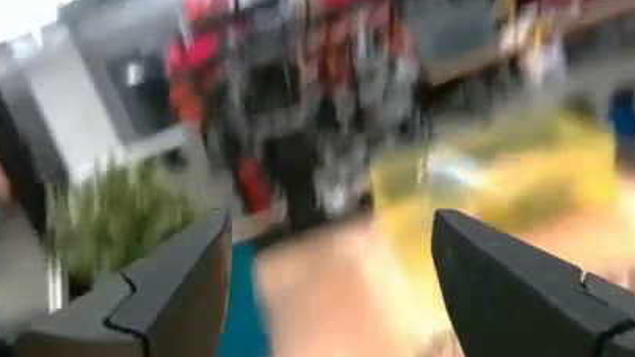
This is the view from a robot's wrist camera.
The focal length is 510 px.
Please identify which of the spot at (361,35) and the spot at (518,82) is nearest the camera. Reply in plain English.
I'd say the spot at (361,35).

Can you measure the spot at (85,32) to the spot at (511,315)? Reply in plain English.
I'd say 5.09 m.

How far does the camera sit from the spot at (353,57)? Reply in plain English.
Its depth is about 2.29 m.

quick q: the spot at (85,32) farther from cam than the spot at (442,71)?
Yes.

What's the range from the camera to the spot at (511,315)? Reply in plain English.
Approximately 0.08 m.

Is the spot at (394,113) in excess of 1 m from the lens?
Yes.

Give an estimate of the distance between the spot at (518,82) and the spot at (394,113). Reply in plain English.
Just about 1.98 m.

